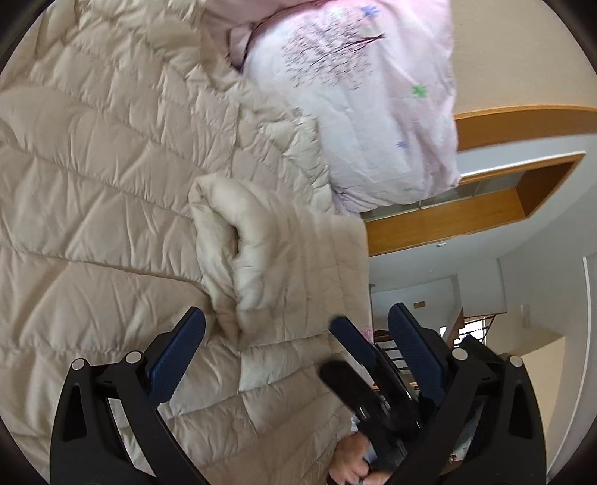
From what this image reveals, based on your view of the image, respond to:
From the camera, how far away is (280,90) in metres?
0.264

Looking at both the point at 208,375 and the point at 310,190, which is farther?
the point at 310,190

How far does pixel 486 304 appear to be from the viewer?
284.4 centimetres

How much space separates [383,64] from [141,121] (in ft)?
0.974

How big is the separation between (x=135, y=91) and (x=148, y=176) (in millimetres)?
69

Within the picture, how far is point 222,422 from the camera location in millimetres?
111

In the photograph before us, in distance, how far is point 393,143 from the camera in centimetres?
33.8

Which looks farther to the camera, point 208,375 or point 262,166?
point 262,166

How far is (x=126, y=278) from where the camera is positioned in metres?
0.093

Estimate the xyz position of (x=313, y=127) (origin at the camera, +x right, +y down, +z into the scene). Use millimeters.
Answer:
(23, -164, 293)

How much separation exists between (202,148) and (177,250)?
87 millimetres

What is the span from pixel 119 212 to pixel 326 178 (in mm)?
348

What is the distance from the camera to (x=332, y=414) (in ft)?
0.820

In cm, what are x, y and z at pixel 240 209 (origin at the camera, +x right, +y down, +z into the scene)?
(-3.4, -2.1, 13.6)

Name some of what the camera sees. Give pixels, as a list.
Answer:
- cream quilted puffer jacket [93,179]
- sleeve [269,254]

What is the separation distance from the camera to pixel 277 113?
26.2 centimetres

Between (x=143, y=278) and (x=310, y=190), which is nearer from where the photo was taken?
(x=143, y=278)

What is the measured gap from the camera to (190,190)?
0.147 metres
